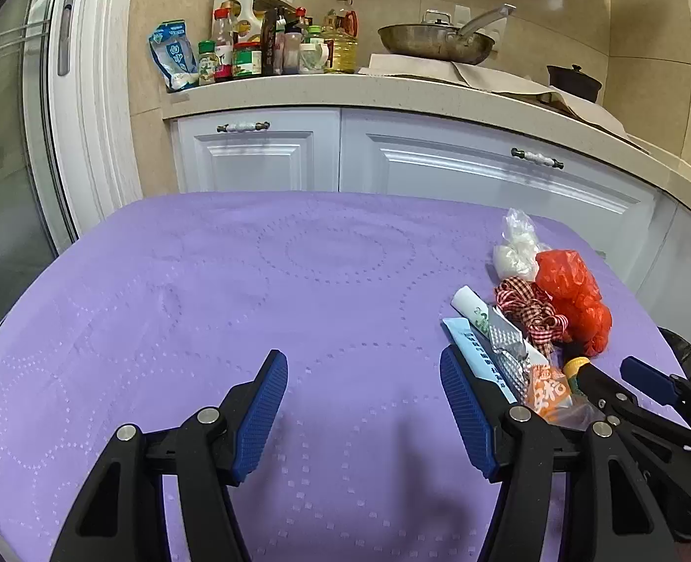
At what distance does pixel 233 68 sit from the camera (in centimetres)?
51.7

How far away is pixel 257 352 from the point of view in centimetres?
19.8

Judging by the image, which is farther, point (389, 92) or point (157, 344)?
point (389, 92)

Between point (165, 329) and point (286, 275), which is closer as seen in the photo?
point (165, 329)

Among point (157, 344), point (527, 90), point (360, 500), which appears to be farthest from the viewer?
point (527, 90)

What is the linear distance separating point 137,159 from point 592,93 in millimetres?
1190

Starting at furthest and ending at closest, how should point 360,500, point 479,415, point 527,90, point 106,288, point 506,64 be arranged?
point 506,64 → point 527,90 → point 106,288 → point 360,500 → point 479,415

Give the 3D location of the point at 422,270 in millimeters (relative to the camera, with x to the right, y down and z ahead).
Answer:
(73, -10, 281)

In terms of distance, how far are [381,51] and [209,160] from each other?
2.041 ft

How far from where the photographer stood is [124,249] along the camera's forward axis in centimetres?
30.0

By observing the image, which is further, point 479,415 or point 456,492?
point 456,492

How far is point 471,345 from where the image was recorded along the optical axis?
0.192 meters

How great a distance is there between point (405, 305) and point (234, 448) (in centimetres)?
19.2

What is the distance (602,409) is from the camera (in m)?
0.109

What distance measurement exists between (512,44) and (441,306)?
3.634 ft

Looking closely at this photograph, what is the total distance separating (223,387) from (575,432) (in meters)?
0.186

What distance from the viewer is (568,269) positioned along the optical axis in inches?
6.82

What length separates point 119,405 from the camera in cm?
14.9

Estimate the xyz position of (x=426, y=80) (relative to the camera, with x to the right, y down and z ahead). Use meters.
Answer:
(0.148, -0.381, 0.467)

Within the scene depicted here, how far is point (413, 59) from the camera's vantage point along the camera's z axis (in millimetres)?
565

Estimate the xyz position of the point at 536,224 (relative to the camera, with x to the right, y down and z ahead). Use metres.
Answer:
(0.276, -0.082, 0.369)

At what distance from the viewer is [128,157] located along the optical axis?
1.527ft

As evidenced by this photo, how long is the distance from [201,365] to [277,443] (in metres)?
0.079
